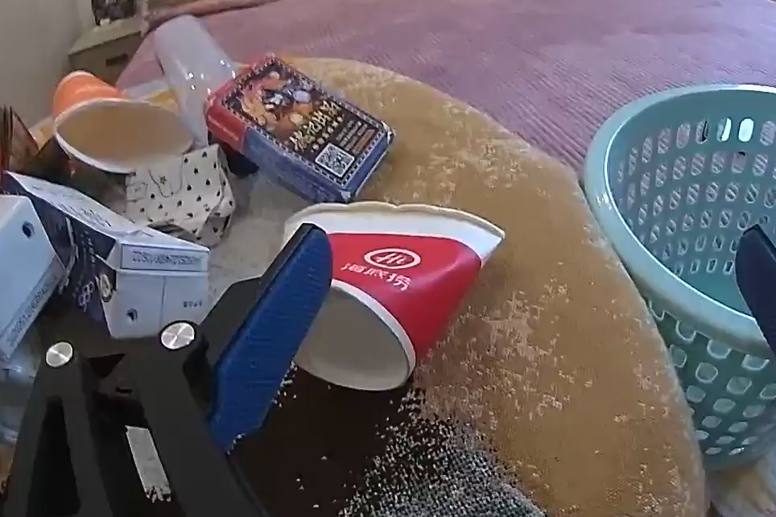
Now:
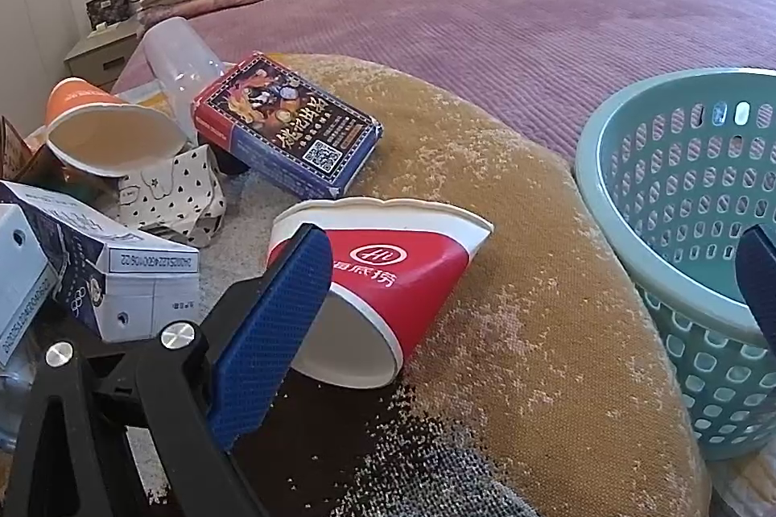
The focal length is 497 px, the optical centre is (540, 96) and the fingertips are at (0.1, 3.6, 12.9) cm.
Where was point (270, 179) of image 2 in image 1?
[280, 180]
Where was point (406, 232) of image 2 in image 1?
[418, 237]
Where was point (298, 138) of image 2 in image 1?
[310, 141]
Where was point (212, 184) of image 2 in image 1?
[222, 183]
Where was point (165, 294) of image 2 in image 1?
[175, 292]
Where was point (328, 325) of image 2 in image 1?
[341, 327]
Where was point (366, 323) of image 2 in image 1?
[381, 325]
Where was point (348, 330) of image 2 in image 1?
[361, 332]
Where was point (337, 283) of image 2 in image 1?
[353, 285]
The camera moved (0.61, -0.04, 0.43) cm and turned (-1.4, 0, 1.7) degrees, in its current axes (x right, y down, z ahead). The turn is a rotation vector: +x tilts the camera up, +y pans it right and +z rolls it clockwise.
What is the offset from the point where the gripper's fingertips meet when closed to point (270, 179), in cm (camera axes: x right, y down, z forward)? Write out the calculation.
In image 1: (280, 180)
Lens distortion: too large to triangulate
Depth ≈ 22.0 cm
Right of the camera ≈ -13.5 cm
Down from the camera ≈ 4.1 cm
Offset = (right, down, depth) − fingertips = (-13.5, 4.1, 22.0) − (0.1, 3.6, 12.9) = (-13.6, 0.5, 9.1) cm
Is that point where the fingertips would close? no
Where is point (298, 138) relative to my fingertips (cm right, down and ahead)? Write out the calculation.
In image 1: (310, 141)
Lens distortion: too large to triangulate
Depth ≈ 22.7 cm
Right of the camera ≈ -12.1 cm
Down from the camera ≈ 2.1 cm
Offset = (right, down, depth) − fingertips = (-12.1, 2.1, 22.7) − (0.1, 3.6, 12.9) = (-12.2, -1.5, 9.8) cm
Is that point where the fingertips would close? no
